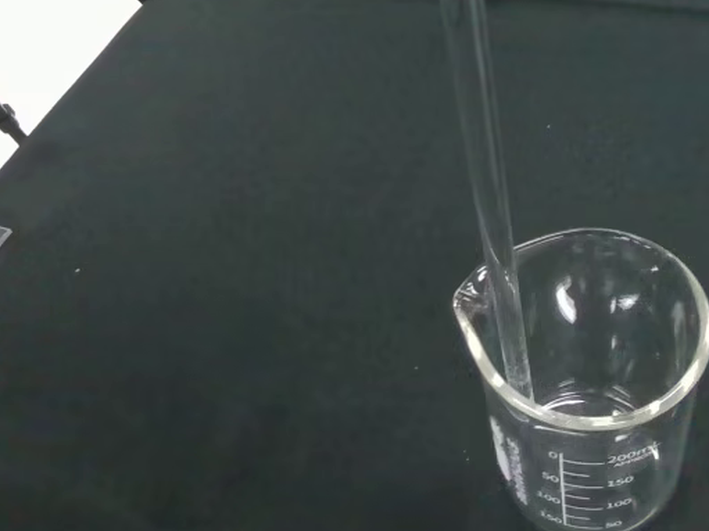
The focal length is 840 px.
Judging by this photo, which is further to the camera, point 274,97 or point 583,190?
point 274,97

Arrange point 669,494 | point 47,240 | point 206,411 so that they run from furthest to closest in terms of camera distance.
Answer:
point 47,240
point 206,411
point 669,494

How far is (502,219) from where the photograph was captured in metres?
0.396

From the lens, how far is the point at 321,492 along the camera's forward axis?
0.332 m

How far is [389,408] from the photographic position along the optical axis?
1.143ft

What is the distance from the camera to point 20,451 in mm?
377

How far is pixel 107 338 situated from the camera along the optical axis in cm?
40.6

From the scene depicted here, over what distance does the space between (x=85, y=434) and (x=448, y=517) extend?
165 millimetres

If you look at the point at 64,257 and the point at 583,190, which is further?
the point at 64,257

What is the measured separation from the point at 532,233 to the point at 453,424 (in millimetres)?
102

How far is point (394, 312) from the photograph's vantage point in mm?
377

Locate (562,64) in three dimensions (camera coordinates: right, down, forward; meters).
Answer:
(0.111, -0.107, 0.452)

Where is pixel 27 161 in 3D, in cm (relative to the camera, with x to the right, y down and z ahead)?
(-19.2, -6.1, 50.4)

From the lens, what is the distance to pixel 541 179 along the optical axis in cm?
40.6

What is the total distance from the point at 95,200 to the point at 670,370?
0.327m

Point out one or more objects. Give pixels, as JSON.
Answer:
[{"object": "glass rod", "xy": [484, 173]}, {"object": "clear glass beaker", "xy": [595, 388]}]

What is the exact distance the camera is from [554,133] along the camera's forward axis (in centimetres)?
42.3

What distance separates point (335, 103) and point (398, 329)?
0.161 meters
